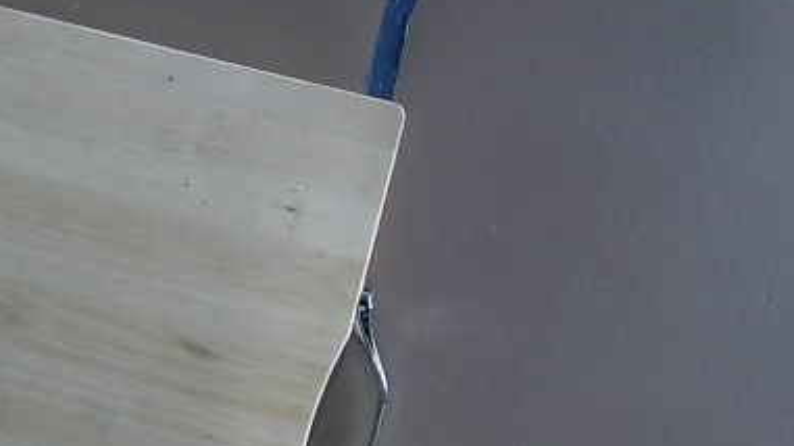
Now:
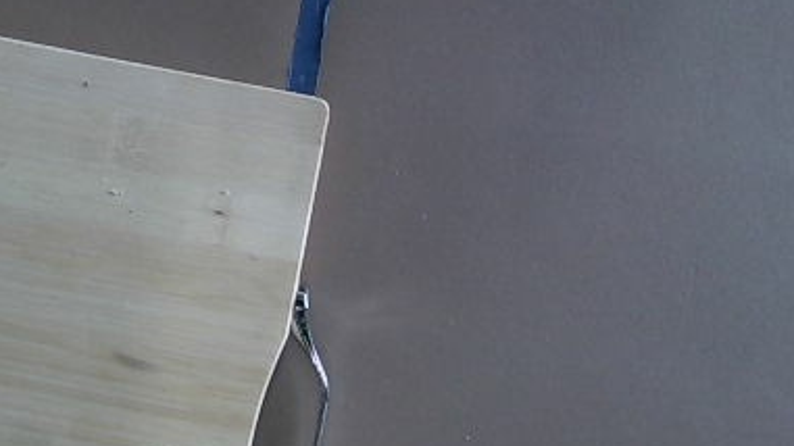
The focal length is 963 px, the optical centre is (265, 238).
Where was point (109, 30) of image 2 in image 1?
[197, 28]
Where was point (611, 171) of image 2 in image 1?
[685, 193]
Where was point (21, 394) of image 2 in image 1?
[88, 373]
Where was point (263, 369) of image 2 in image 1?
[323, 366]
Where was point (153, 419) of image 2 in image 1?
[213, 407]
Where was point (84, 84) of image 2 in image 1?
[169, 78]
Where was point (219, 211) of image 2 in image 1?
[291, 207]
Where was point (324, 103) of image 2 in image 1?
[400, 108]
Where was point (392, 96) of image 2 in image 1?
[468, 107]
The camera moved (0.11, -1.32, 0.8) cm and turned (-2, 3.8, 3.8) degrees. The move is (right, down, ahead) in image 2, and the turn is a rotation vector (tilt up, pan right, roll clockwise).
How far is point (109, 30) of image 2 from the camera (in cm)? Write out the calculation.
In image 1: (197, 28)
Lens distortion: small
Corrected for the turn = (197, 28) rotated by (2, -3.8, -3.8) degrees = (116, -2)
Parallax in y = -2 - 30 = -32 px
Pixels from centre = -2 - 238 = -240 px
Depth = (focal length × move down - pixels from centre × move ahead) / parallax = (963 × (-1.32) - (-240) × 0.8) / (-32) = (-1271.16 - (-192)) / (-32) = -1079.16 / (-32) = 33.7 cm
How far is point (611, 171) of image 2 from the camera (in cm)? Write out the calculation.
In image 1: (685, 193)
Lens distortion: small
Corrected for the turn = (685, 193) rotated by (2, -3.8, -3.8) degrees = (607, 136)
Parallax in y = 136 - 171 = -35 px
Pixels from centre = 136 - 238 = -102 px
Depth = (focal length × move down - pixels from centre × move ahead) / parallax = (963 × (-1.32) - (-102) × 0.8) / (-35) = (-1271.16 - (-81.6)) / (-35) = -1189.56 / (-35) = 34.0 cm
